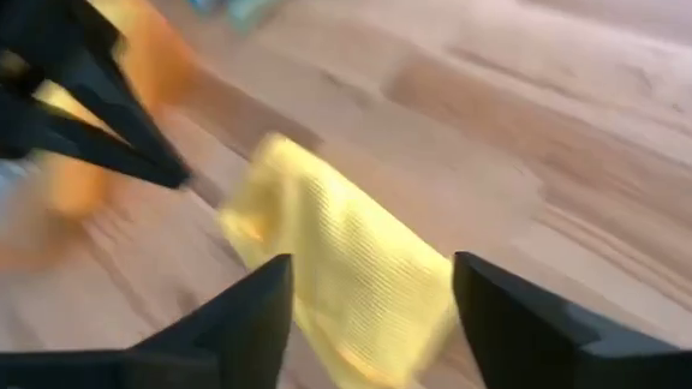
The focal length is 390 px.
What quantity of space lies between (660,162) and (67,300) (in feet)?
1.410

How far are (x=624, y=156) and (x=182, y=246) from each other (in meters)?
0.290

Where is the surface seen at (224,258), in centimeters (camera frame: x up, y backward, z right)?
(-4.6, -27.6, -8.7)

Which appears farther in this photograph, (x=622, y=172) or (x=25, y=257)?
(x=25, y=257)

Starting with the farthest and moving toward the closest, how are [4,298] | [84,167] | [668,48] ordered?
[4,298], [84,167], [668,48]

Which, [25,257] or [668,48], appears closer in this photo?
[668,48]

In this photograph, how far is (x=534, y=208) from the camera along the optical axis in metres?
0.208

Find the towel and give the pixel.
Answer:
[346,274]

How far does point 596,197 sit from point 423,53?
139mm

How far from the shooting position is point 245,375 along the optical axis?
0.218 feet

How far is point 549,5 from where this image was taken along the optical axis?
24.1 centimetres

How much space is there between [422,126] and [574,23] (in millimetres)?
105

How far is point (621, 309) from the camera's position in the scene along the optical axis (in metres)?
0.180

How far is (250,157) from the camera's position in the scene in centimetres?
29.5

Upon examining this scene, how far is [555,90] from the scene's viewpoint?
0.223 meters

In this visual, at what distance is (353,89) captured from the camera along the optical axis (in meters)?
0.278

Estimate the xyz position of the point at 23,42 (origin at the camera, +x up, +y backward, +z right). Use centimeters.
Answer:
(5.8, -14.7, -12.4)

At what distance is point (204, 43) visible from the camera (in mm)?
360
